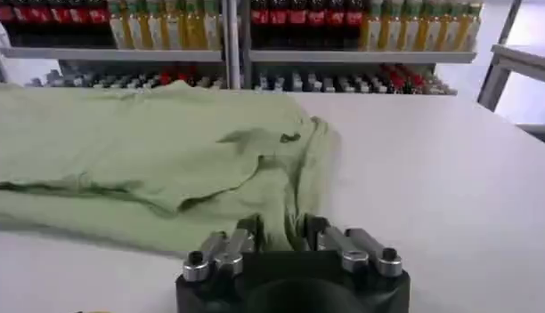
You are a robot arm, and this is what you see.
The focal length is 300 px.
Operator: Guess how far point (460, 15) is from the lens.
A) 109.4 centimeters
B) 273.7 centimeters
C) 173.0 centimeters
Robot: A
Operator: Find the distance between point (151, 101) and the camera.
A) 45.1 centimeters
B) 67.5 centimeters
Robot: A
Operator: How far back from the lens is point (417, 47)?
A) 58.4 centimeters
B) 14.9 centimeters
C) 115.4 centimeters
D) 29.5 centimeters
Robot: C
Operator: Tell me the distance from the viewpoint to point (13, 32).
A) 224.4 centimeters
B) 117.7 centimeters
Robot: B
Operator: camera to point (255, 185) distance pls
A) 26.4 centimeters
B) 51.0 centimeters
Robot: A
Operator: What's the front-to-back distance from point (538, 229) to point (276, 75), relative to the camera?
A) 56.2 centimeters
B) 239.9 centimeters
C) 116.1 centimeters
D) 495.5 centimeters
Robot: C
